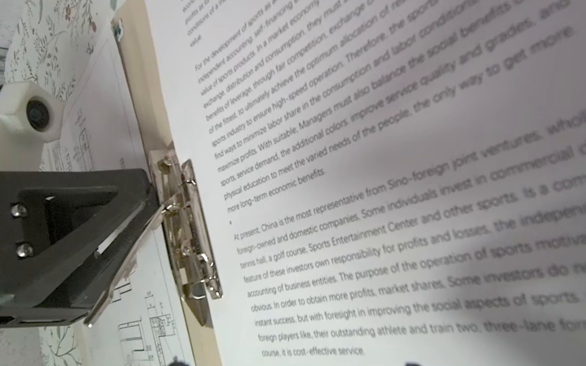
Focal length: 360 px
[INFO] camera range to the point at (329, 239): 5 in
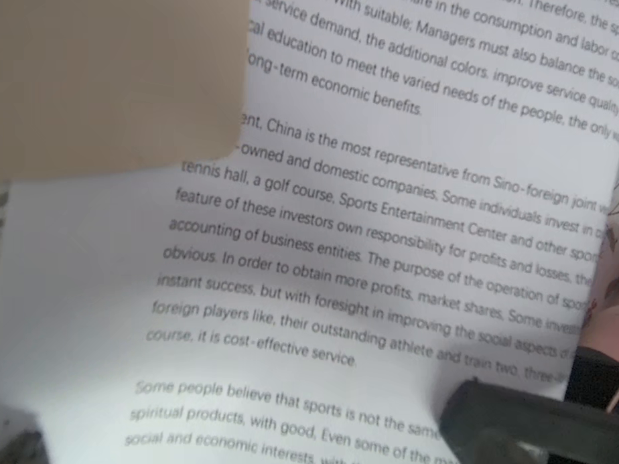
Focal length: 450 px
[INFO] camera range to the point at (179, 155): 4 in
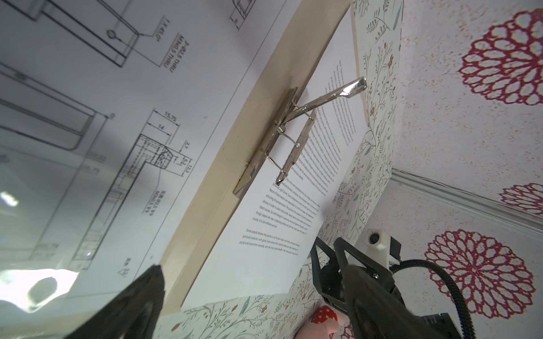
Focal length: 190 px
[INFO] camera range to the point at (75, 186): 4 in
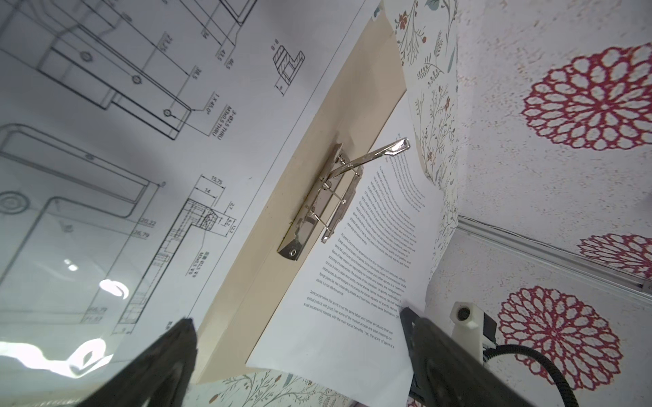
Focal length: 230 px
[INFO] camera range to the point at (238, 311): 7 in
